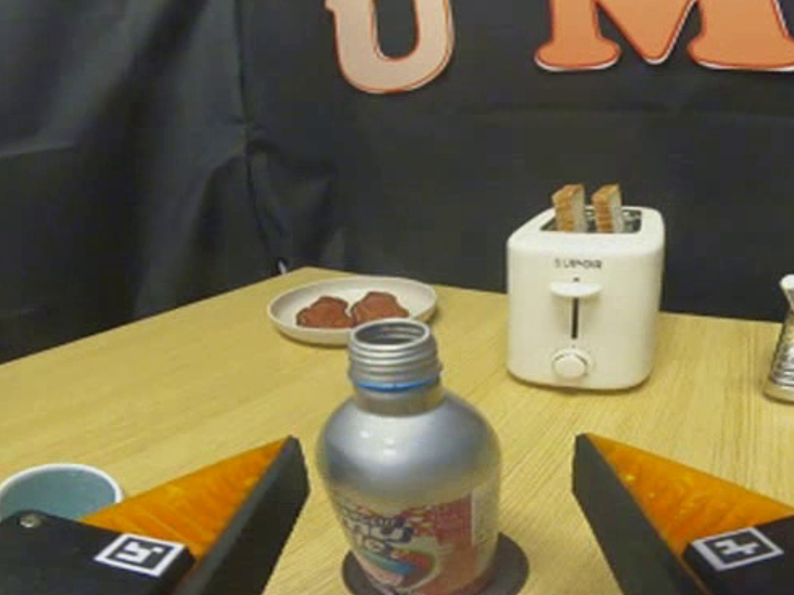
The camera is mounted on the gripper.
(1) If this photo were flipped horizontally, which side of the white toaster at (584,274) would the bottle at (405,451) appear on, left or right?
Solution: right
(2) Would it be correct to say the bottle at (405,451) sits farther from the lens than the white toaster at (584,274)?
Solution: no
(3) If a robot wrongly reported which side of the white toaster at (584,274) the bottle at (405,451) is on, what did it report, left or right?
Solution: right
